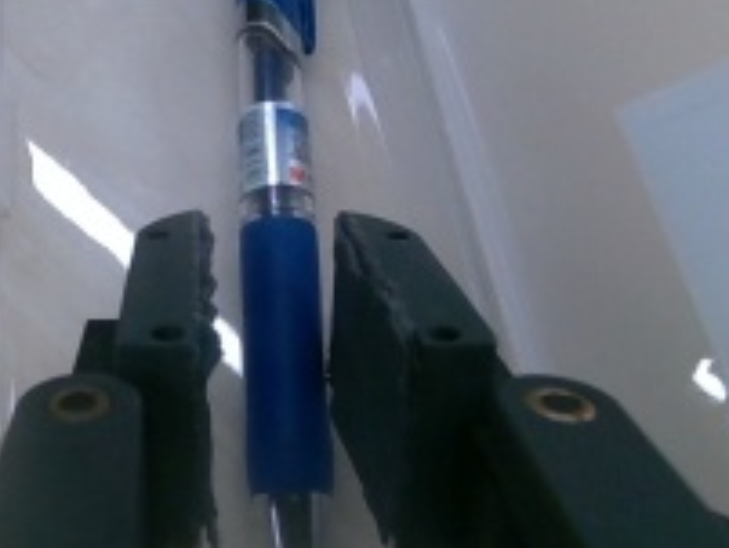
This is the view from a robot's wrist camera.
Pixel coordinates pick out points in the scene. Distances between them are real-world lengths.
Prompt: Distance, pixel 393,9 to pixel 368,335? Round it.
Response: 4 in

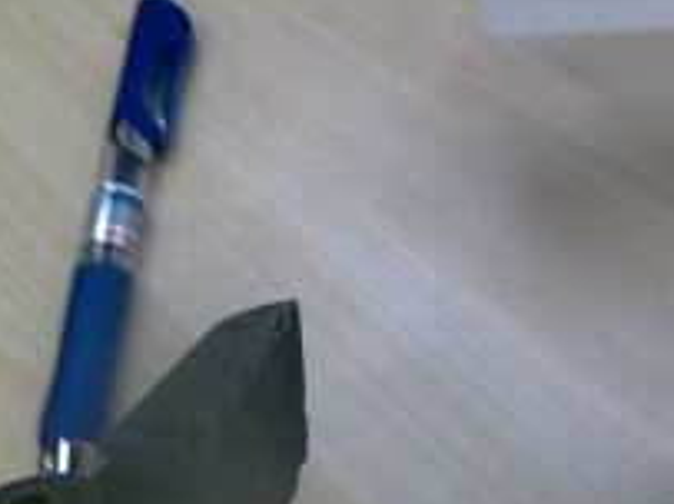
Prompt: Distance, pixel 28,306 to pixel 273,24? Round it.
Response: 4 in

